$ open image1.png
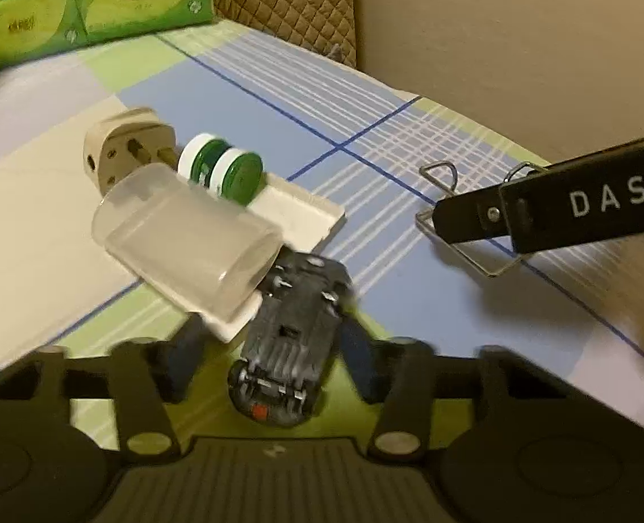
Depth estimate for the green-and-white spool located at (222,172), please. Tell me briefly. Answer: About 19.1 cm from the camera.
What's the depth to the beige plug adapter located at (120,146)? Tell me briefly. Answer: Around 19.0 cm.
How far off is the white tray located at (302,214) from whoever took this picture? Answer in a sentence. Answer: The white tray located at (302,214) sits about 21.3 cm away.
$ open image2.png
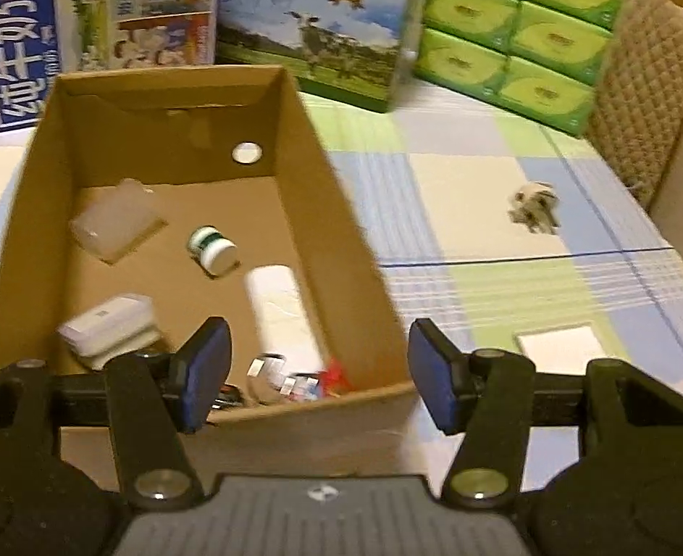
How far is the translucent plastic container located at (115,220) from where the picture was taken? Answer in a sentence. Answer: I'd estimate 43.7 cm.
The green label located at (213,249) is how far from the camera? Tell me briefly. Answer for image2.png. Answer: Around 43.0 cm.
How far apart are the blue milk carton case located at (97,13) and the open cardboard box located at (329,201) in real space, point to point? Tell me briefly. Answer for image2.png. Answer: About 35.4 cm apart.
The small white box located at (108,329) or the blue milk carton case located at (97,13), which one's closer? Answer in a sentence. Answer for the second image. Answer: Pretty sure it's the small white box.
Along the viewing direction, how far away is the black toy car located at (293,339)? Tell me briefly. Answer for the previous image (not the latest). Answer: About 15.4 cm from the camera.
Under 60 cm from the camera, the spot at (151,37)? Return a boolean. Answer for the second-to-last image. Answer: True
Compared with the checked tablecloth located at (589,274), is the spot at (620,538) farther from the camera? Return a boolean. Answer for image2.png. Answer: False
